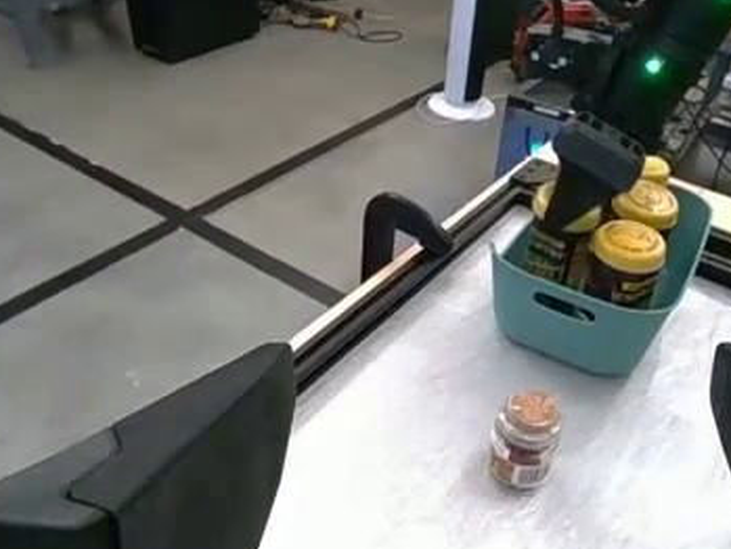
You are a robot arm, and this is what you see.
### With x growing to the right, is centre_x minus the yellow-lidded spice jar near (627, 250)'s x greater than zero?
No

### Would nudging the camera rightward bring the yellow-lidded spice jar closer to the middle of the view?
Yes

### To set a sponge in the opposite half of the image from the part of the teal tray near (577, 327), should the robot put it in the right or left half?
Left

